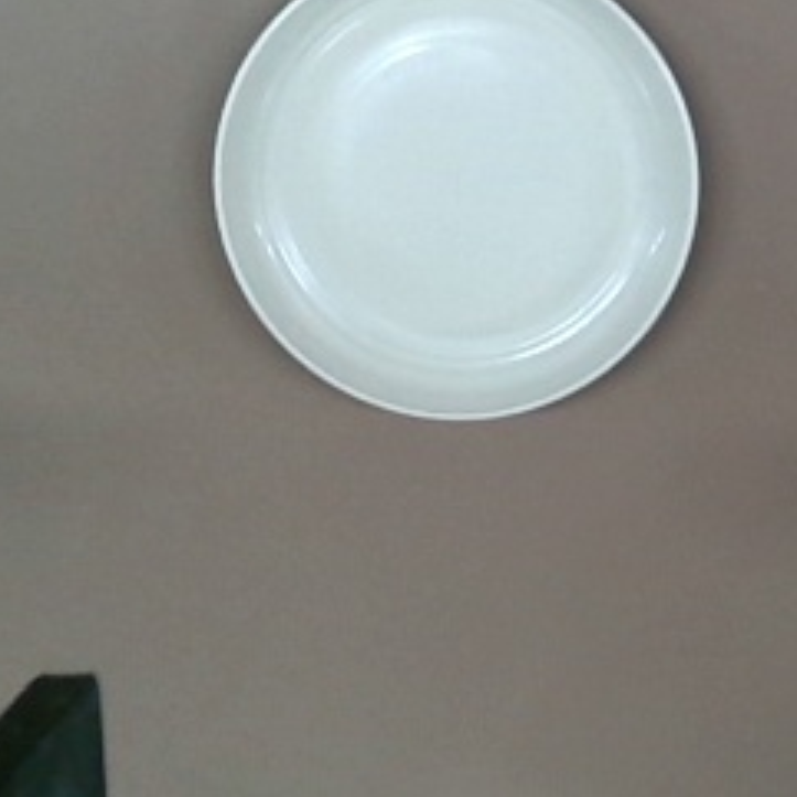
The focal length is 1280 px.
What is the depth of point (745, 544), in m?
0.577
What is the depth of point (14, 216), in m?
0.554
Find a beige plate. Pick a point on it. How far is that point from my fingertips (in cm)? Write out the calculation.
Where the fingertips would meet: pixel (489, 712), depth ≈ 16.4 cm
Beige plate: pixel (458, 180), depth ≈ 54.4 cm
Forward = object depth − fingertip depth = 54.4 − 16.4 = 38.0 cm
Right of the fingertips ≈ -3.8 cm
Down from the fingertips ≈ -8.8 cm
Distance = √(forward² + right² + down²) = √(38.0² + (-3.8)² + (-8.8)²) = 39.2 cm
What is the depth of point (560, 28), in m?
0.528
